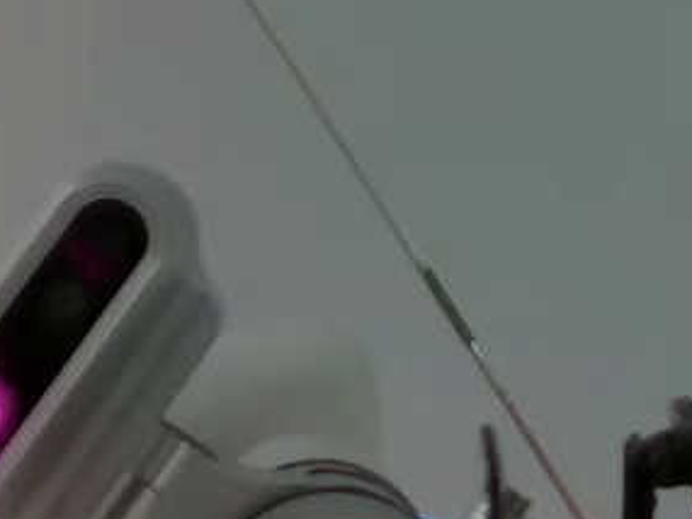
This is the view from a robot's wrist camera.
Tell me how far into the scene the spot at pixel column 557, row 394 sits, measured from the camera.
27.3 inches or so.
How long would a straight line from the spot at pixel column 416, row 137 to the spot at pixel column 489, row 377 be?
Looks like 4.6 inches.
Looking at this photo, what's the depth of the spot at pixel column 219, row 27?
I'd say 25.5 inches.
